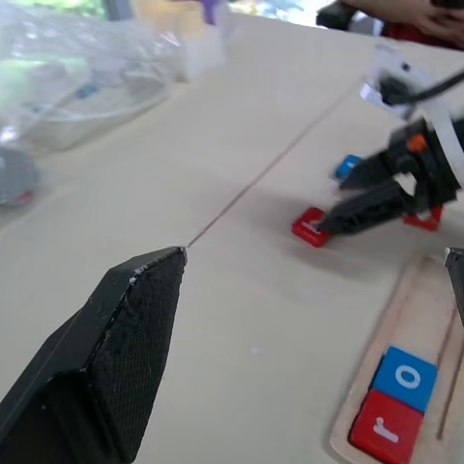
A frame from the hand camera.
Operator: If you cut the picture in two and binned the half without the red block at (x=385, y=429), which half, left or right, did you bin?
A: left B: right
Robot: A
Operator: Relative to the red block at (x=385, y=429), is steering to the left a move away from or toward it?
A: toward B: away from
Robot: B
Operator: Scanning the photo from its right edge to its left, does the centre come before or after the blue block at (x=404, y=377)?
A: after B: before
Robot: A
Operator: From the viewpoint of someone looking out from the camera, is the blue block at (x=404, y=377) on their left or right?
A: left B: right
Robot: B
